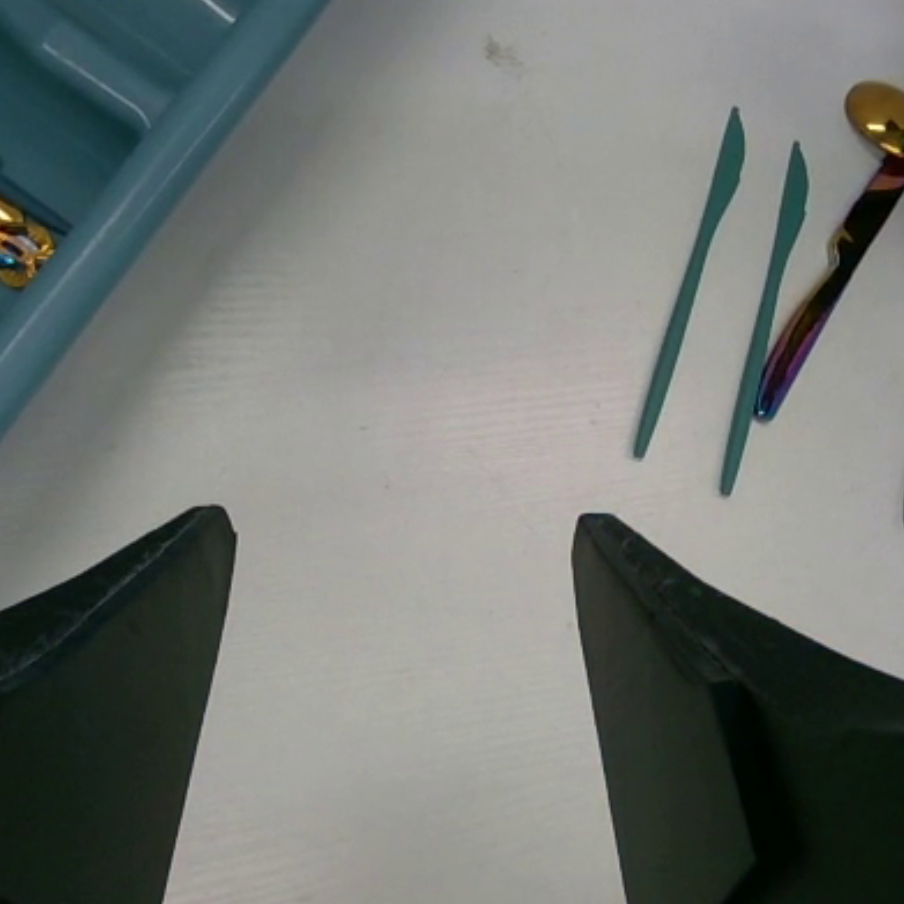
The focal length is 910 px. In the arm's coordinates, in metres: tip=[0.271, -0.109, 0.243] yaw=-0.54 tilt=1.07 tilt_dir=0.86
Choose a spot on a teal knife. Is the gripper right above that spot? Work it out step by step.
Teal knife: at (734, 144)
Where the gripper would land: (257, 556)
Error right in the picture ≈ 0.225 m
Error up in the picture ≈ 0.205 m
Picture right, in the arm's axes = (cos(yaw), sin(yaw)) = (cos(-0.54), sin(-0.54)) = (0.858, -0.514)
Picture up, in the arm's axes = (-sin(yaw), cos(yaw)) = (0.514, 0.858)
Move = error right · picture right + error up · picture up = 0.225 · (0.858, -0.514) + 0.205 · (0.514, 0.858) = (0.298, 0.060) m
Goal = tip + move = (0.271, -0.109) + (0.298, 0.060) = (0.569, -0.049) m
Length of the move = √(0.298² + 0.060²) = 0.304 m
Lined up (within 0.02 m)? 0.304 ≥ 0.02, so no
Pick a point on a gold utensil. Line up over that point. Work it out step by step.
Gold utensil: at (888, 116)
Where the gripper would land: (257, 556)
Error right in the picture ≈ 0.319 m
Error up in the picture ≈ 0.233 m
Picture right, in the arm's axes = (cos(yaw), sin(yaw)) = (cos(-0.54), sin(-0.54)) = (0.858, -0.514)
Picture up, in the arm's axes = (-sin(yaw), cos(yaw)) = (0.514, 0.858)
Move = error right · picture right + error up · picture up = 0.319 · (0.858, -0.514) + 0.233 · (0.514, 0.858) = (0.393, 0.036) m
Goal = tip + move = (0.271, -0.109) + (0.393, 0.036) = (0.664, -0.073) m
Length of the move = √(0.393² + 0.036²) = 0.395 m
Already lined up (within 0.02 m)? 0.395 ≥ 0.02, so no
